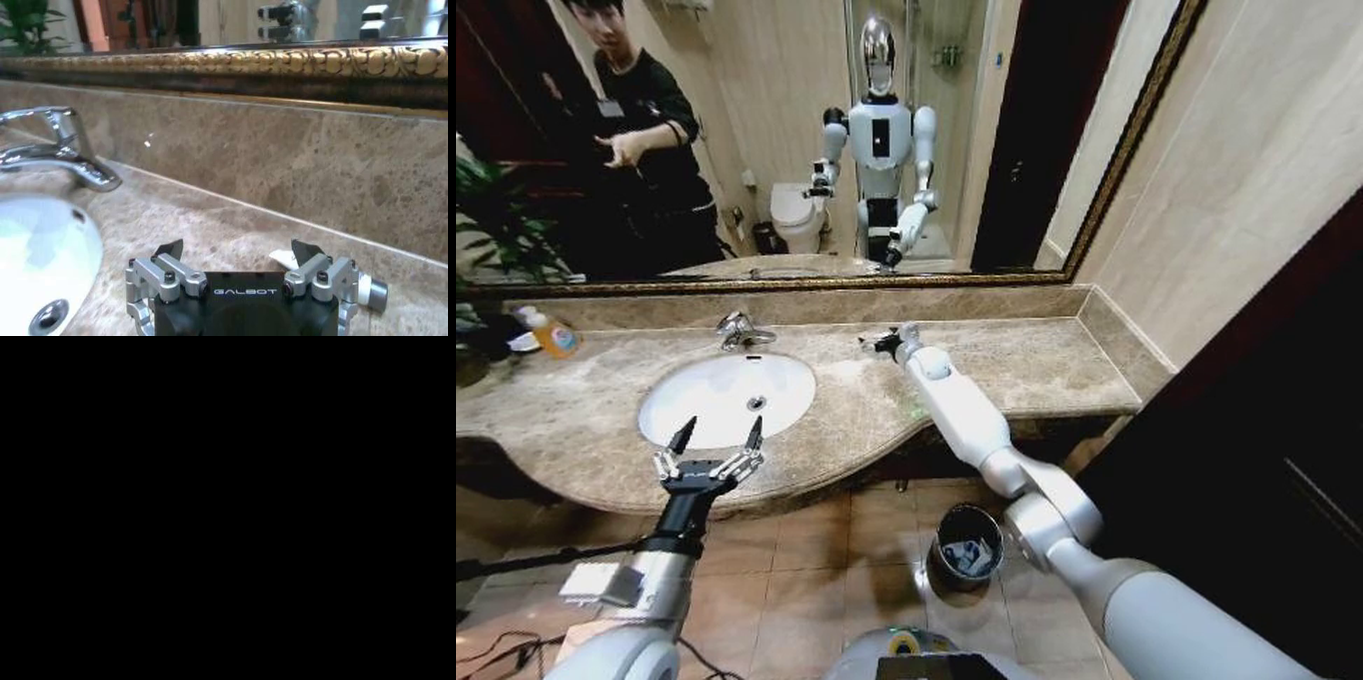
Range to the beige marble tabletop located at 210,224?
approx. 34.2 cm
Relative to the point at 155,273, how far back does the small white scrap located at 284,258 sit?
approx. 14.5 cm
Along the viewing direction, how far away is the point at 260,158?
approx. 33.7 cm
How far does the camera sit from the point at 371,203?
approx. 27.7 cm
